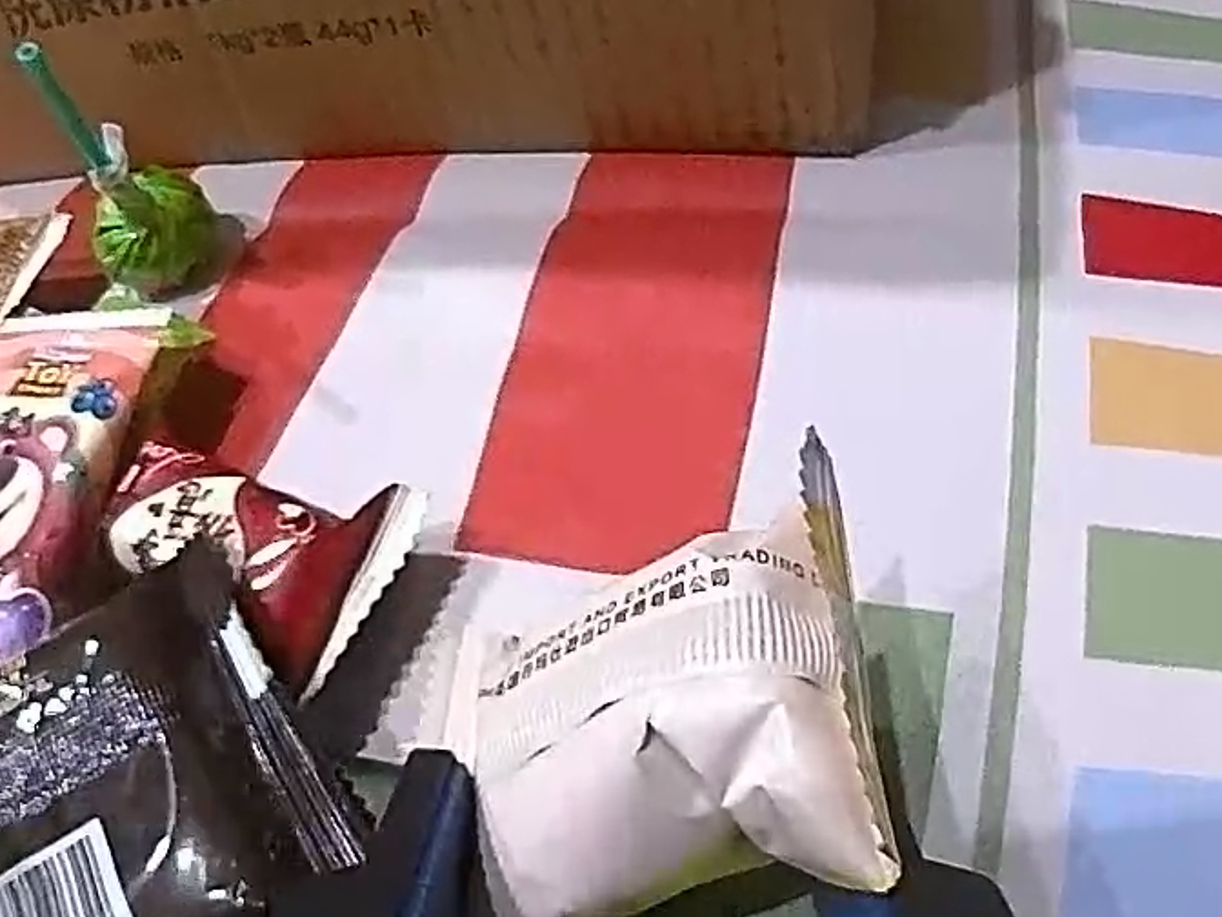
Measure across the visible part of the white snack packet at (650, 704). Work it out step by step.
True size ≈ 3.3 cm
Edges: (621, 575), (692, 885)
Size in the image = √((692 - 621)² + (885 - 575)²) = 318 px
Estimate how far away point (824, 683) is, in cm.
10.1
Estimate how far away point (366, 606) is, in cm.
15.0
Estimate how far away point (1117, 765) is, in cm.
13.3
